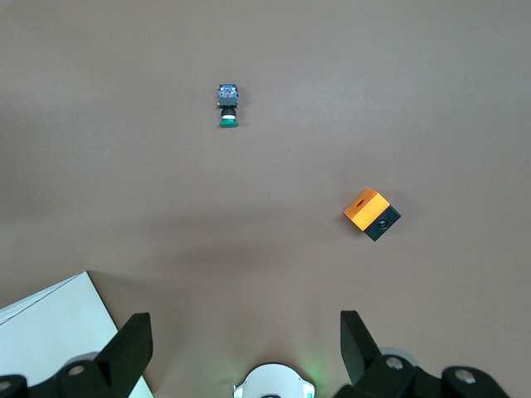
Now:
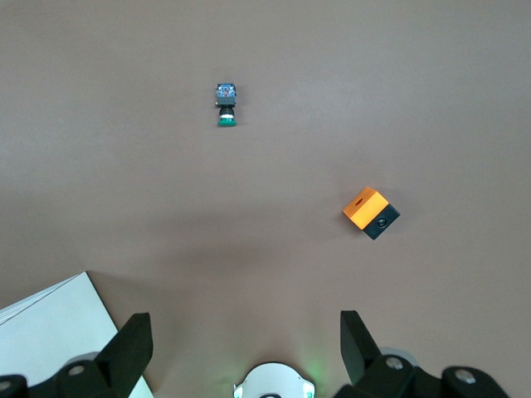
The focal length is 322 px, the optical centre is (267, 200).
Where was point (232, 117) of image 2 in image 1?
[234, 117]
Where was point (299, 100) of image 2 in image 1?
[301, 101]
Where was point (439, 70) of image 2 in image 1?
[440, 73]
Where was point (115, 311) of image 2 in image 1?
[116, 311]
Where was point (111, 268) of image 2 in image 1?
[112, 268]
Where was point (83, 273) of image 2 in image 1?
[83, 272]
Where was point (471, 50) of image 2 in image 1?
[473, 53]
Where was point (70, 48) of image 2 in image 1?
[72, 48]
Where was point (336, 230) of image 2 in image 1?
[337, 232]
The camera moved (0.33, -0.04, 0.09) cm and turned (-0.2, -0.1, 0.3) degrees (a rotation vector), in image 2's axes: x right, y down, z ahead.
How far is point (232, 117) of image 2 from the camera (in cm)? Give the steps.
Same point in image 1: (234, 117)
Lens distortion: small
Without the rotation = (234, 117) rotated by (0.2, 0.1, -0.3) degrees = (234, 116)
Disparity in x = 234 - 232 = 2 px, too small to triangulate
Depth by eye ≈ 63.1 cm
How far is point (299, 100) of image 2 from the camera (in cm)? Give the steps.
Same point in image 1: (301, 101)
Lens distortion: small
Without the rotation = (301, 101) rotated by (0.2, 0.1, -0.3) degrees = (301, 100)
Disparity in x = 301 - 299 = 2 px, too small to triangulate
Depth by eye ≈ 64.6 cm
